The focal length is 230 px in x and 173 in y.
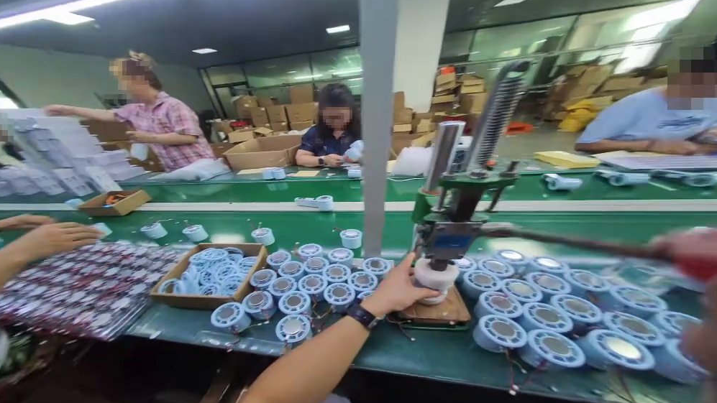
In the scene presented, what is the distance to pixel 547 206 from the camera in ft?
1.10

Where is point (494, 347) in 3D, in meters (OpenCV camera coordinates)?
(0.212, 0.306, 0.361)

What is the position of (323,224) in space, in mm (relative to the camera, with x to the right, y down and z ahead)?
(-143, 124, 882)

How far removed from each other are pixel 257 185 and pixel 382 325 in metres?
1.19

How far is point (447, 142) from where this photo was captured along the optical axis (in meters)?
0.34

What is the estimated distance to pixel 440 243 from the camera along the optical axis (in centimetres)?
32.2

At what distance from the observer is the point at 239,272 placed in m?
0.47

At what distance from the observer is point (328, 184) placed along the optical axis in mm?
1149

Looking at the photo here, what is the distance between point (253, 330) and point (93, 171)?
1.50m

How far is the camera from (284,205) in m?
0.86

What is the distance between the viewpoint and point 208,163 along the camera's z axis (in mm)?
1338

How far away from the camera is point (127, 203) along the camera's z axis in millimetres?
875

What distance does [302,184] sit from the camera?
117.0 centimetres

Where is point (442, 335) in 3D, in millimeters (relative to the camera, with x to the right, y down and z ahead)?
(147, 313, 392)
